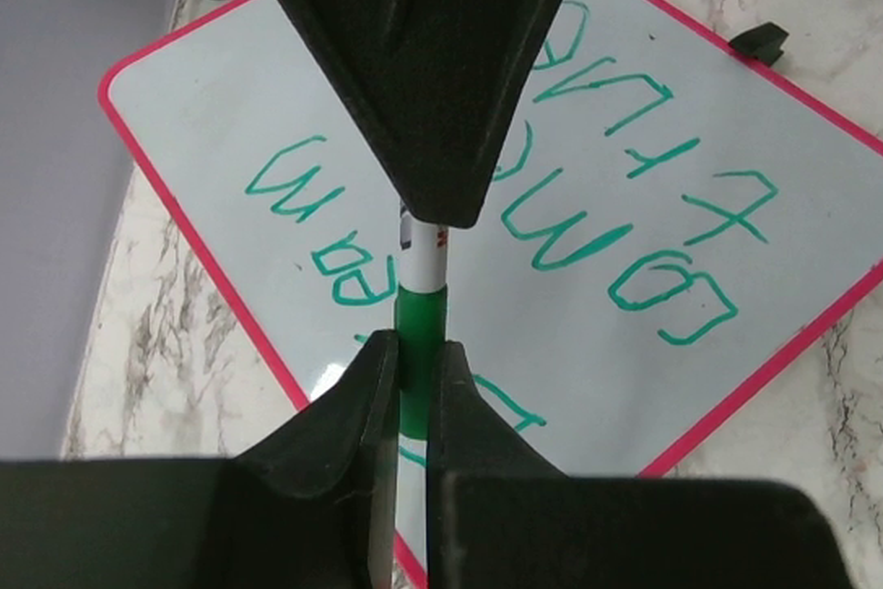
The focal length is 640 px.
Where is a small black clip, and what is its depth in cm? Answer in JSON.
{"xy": [761, 39], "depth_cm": 32.1}
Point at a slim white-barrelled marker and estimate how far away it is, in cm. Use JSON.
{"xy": [425, 306], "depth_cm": 13.6}
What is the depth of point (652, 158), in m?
0.299
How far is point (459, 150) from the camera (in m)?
0.112
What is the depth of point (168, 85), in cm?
35.1
